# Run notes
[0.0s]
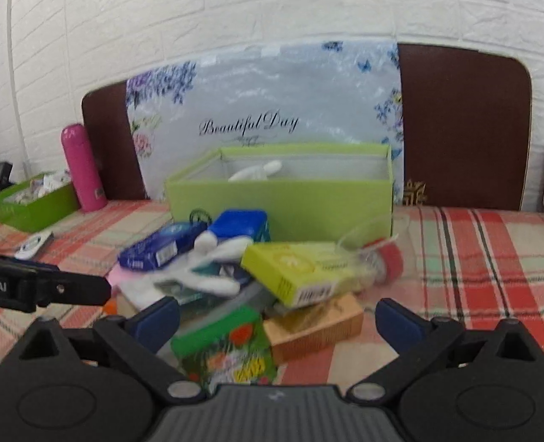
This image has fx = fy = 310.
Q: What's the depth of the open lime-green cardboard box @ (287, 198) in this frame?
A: 33.9cm.
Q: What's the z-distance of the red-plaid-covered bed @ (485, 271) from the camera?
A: 28.2cm.
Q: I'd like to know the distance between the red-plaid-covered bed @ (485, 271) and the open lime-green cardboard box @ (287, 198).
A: 23.8cm.
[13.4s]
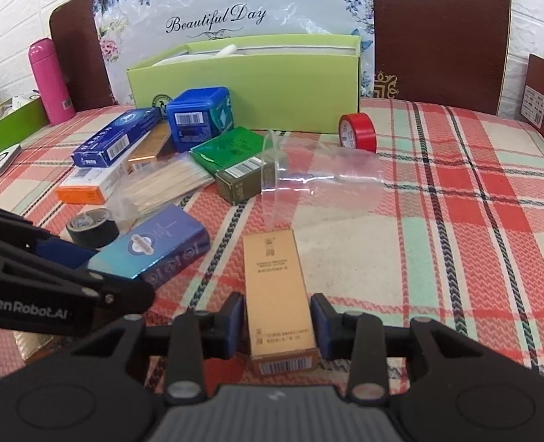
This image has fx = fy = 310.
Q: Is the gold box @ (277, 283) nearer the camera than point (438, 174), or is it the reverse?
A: The gold box @ (277, 283).
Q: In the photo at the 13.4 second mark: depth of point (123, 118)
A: 34.1cm.
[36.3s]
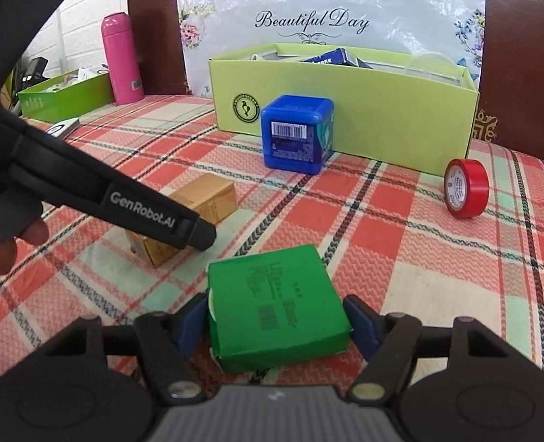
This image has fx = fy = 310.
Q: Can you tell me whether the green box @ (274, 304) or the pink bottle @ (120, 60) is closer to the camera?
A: The green box.
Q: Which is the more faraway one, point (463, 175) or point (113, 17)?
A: Point (113, 17).
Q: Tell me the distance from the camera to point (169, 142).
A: 35.1cm.
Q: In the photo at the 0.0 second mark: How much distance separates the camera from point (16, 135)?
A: 74.3cm.
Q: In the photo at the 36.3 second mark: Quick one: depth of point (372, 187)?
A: 25.7cm.
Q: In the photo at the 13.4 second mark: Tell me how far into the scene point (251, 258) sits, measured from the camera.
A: 15.3cm.
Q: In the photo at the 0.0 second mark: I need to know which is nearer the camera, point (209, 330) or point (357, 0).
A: Point (209, 330).
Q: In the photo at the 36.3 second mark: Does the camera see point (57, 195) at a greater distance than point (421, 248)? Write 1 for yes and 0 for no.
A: 0
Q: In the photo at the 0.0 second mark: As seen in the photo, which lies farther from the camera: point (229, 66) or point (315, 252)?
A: Point (229, 66).
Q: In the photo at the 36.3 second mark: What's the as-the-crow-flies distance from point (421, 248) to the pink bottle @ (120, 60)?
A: 61.4cm.
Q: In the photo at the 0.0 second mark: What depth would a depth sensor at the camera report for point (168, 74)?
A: 49.1cm.
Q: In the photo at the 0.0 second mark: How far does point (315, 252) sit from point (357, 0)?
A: 37.7cm.
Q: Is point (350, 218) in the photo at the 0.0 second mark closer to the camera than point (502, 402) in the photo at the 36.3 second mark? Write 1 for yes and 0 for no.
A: 0
